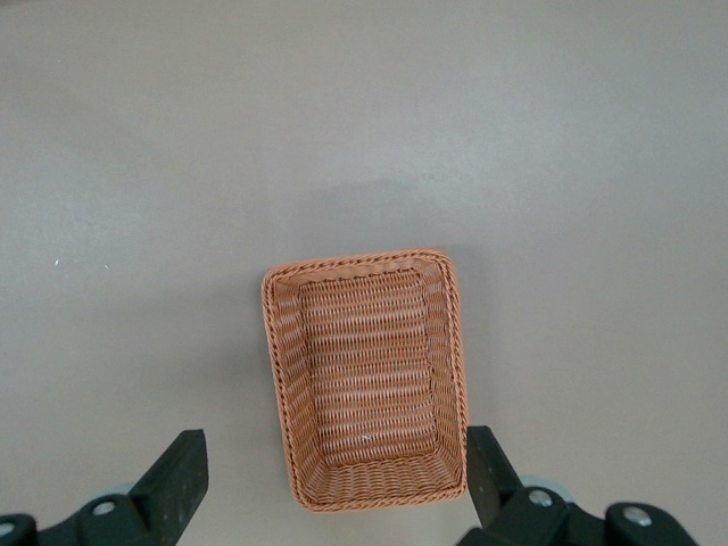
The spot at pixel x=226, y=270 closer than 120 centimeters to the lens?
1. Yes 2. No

1

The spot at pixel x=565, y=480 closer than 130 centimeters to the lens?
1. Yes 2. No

1

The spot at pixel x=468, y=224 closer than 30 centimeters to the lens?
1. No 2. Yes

1

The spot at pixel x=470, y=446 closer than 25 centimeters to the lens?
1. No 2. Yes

2

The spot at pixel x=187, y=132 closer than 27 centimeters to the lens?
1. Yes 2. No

2

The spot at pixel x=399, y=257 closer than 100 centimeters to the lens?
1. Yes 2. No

1

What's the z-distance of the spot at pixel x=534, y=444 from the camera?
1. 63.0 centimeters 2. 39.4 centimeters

1

